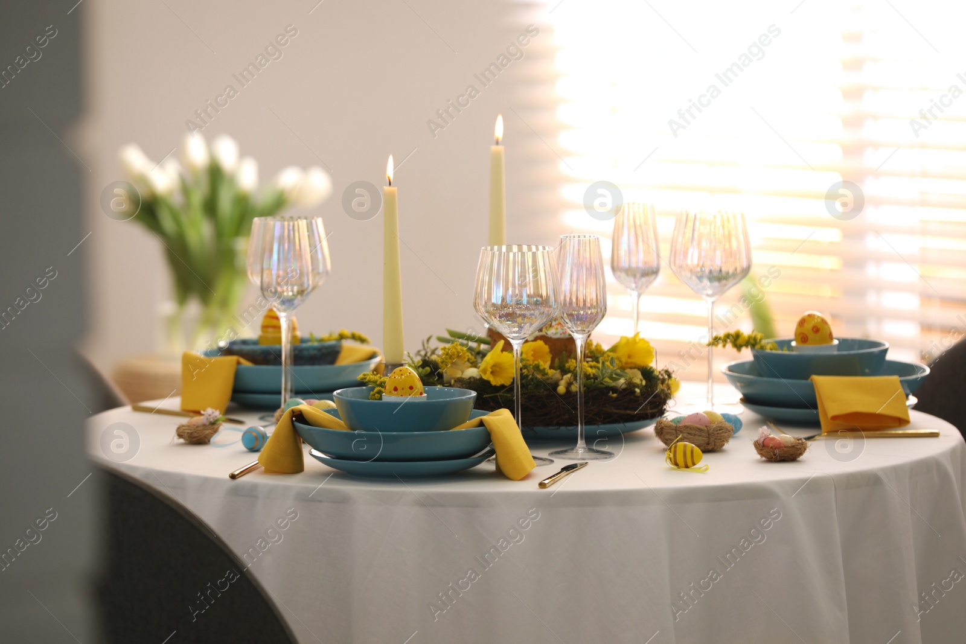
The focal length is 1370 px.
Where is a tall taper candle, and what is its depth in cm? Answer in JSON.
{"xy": [390, 276], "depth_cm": 149.5}
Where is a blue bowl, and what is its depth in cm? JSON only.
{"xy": [805, 389], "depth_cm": 159.0}
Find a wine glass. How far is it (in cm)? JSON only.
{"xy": [581, 318], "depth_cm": 143.8}
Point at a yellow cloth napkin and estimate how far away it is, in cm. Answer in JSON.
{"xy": [860, 402], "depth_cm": 153.3}
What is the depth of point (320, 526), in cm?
133.9
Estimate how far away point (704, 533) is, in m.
1.315
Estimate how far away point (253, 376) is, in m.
1.724
